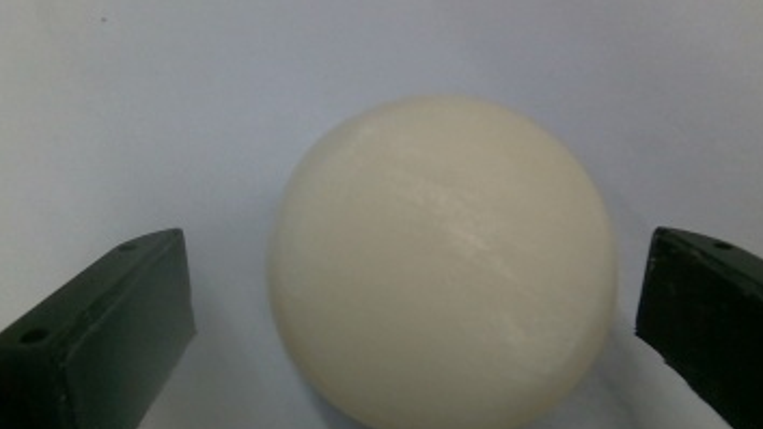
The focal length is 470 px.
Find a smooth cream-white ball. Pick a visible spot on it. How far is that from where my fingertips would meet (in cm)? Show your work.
Where the fingertips would meet: at (407, 242), depth ~ 11.2 cm
Smooth cream-white ball: at (442, 248), depth ~ 8.4 cm
Forward = object depth - fingertip depth = 8.4 - 11.2 = -2.8 cm
Right of the fingertips ~ 0.4 cm
Down from the fingertips ~ -0.1 cm
Total distance = sqrt(forward**2 + right**2 + down**2) = sqrt((-2.8)**2 + 0.4**2 + (-0.1)**2) = 2.8 cm
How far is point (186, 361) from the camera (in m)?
0.119
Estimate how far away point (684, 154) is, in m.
0.120
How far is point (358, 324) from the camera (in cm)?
8.2
